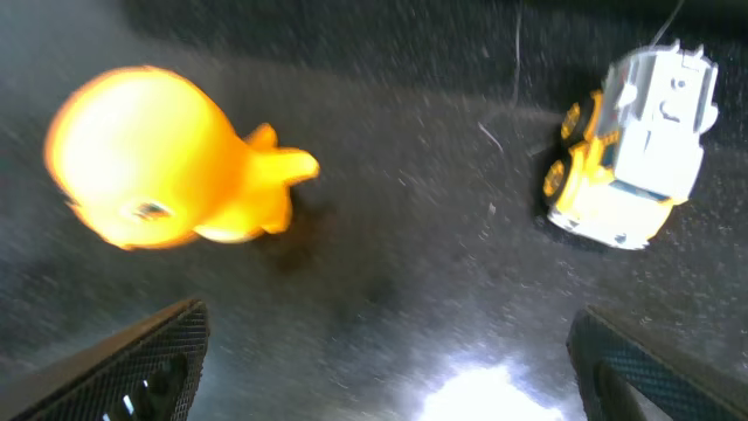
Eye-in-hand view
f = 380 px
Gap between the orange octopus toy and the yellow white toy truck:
145 mm
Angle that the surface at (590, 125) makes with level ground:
79°
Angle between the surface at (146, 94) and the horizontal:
21°
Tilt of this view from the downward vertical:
16°
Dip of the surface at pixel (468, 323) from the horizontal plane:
0°
